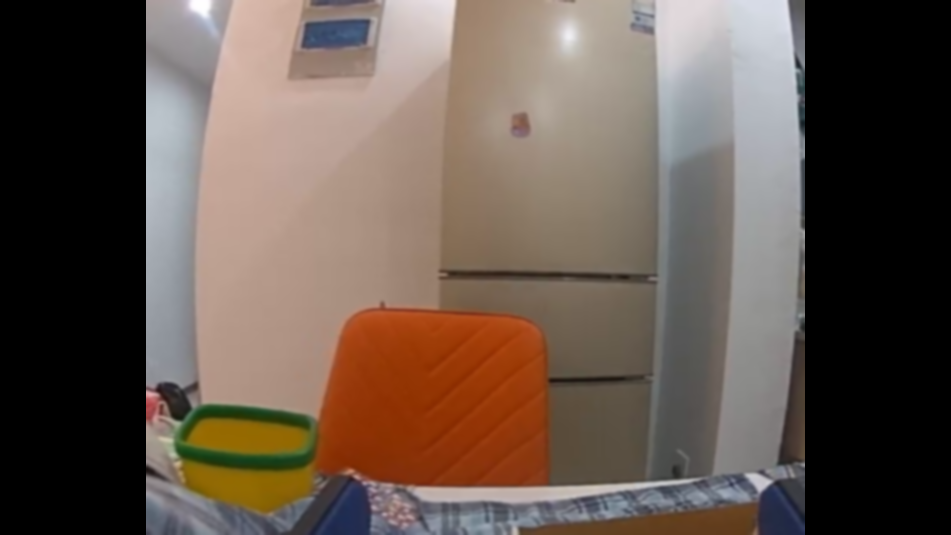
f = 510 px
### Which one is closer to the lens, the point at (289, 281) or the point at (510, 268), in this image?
point at (510, 268)

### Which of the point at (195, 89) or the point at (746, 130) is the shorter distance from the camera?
point at (746, 130)

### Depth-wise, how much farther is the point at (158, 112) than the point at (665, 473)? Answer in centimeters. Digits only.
120

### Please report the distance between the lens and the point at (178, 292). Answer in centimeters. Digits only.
310

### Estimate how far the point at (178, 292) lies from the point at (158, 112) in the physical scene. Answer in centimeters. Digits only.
123

